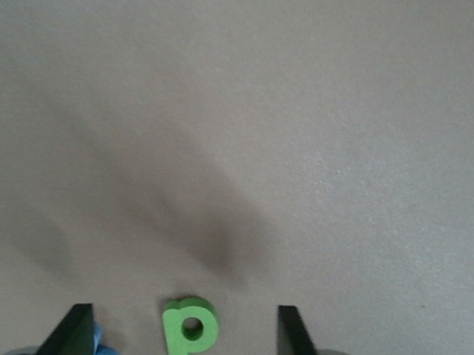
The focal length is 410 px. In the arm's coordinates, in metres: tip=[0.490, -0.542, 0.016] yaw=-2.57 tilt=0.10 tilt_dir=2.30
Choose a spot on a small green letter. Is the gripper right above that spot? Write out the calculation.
Small green letter: pixel (184, 340)
Spot straight below the gripper: (186, 314)
Error right in the image ≈ -0.002 m
Error up in the image ≈ -0.014 m
Image right, in the arm's axes = (cos(yaw), sin(yaw)) = (cos(-2.57), sin(-2.57)) = (-0.841, -0.541)
Image up, in the arm's axes = (-sin(yaw), cos(yaw)) = (0.541, -0.841)
Move = error right × image right + error up × image up = -0.002 × (-0.841, -0.541) + (-0.014) × (0.541, -0.841) = (-0.006, 0.013) m
Target = tip + move = (0.490, -0.542) + (-0.006, 0.013) = (0.484, -0.529) m
Distance to move = √((-0.006)² + 0.013²) = 0.014 m
Lined up (within 0.02 m)? 0.014 < 0.02, so yes
